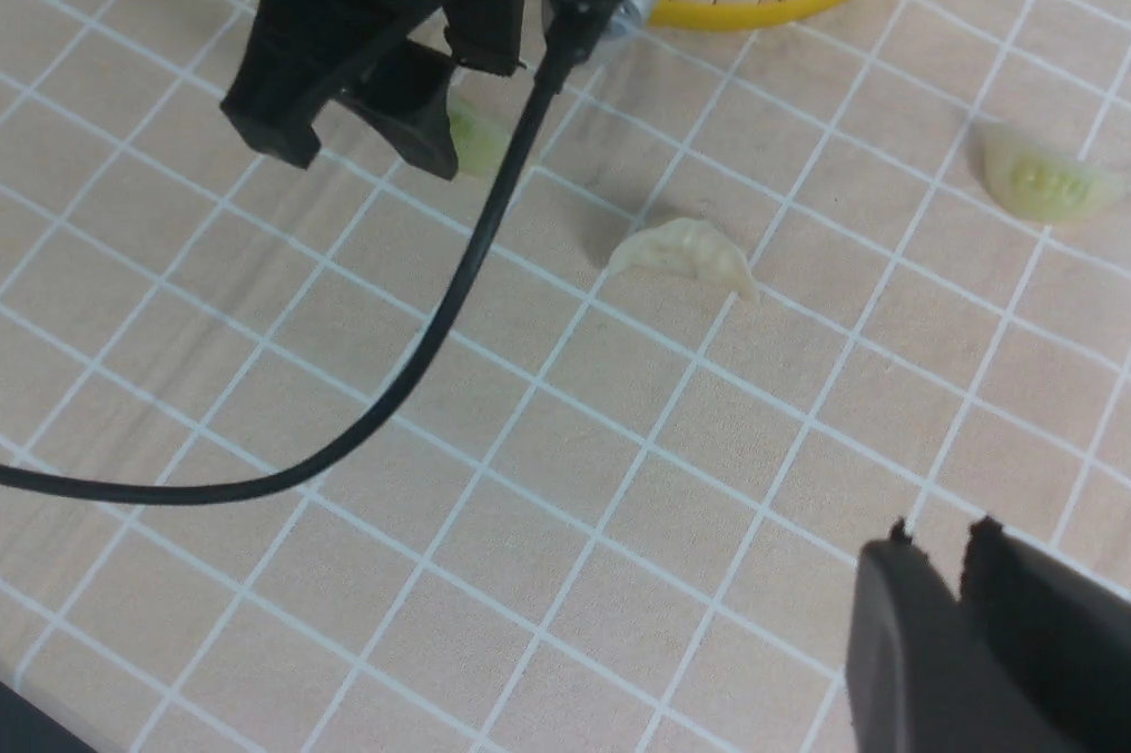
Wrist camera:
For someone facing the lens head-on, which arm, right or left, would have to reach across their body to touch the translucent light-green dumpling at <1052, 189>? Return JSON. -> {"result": "right"}
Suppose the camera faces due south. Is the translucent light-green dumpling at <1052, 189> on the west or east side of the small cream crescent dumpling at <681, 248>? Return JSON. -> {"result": "west"}
